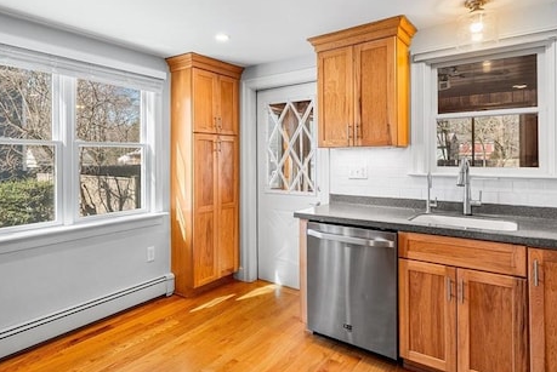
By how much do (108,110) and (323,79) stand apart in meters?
1.85

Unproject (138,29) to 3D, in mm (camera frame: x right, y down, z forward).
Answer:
(-1055, -1184, 2666)

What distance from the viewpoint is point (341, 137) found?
2.89m

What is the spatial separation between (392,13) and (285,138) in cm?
165

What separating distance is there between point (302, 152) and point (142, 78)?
5.47 ft

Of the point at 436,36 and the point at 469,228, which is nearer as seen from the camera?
the point at 469,228

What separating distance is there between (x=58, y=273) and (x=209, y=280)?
136cm

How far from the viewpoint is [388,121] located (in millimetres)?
2696

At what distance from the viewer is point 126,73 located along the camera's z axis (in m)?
3.09

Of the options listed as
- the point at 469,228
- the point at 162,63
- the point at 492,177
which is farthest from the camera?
the point at 162,63

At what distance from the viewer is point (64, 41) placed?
104 inches

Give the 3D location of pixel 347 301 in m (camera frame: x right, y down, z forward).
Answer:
(0.46, 0.77, 2.60)

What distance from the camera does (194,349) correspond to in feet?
8.64

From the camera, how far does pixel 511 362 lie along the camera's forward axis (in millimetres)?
2085

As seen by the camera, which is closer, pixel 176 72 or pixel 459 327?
pixel 459 327

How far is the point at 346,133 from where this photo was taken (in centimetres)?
286

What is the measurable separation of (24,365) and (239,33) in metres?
2.72

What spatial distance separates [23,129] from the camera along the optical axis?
8.39 feet

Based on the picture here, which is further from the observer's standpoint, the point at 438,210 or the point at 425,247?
the point at 438,210

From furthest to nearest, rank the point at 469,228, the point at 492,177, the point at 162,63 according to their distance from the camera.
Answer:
the point at 162,63
the point at 492,177
the point at 469,228

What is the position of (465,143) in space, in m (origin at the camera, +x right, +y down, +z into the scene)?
(1.38, -0.32, 2.81)

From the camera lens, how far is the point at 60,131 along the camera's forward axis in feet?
9.05

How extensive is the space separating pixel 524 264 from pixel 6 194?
3.22 meters
